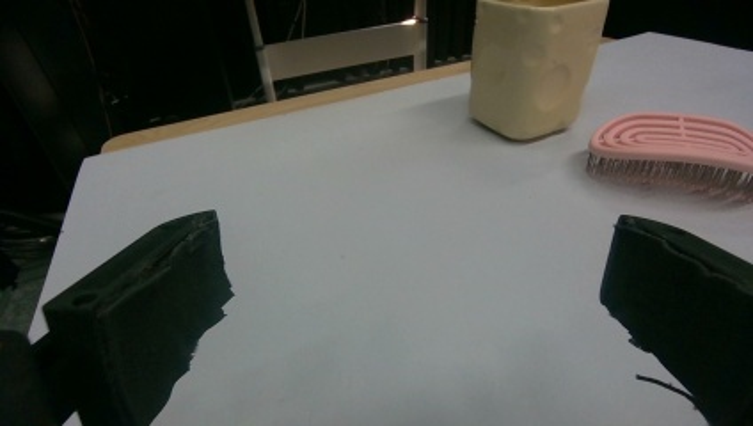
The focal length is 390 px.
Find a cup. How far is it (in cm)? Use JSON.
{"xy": [537, 36], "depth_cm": 28.8}
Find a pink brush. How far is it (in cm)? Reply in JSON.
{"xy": [657, 148], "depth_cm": 26.3}
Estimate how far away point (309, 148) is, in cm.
36.3
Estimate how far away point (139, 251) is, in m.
0.070
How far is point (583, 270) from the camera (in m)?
0.224
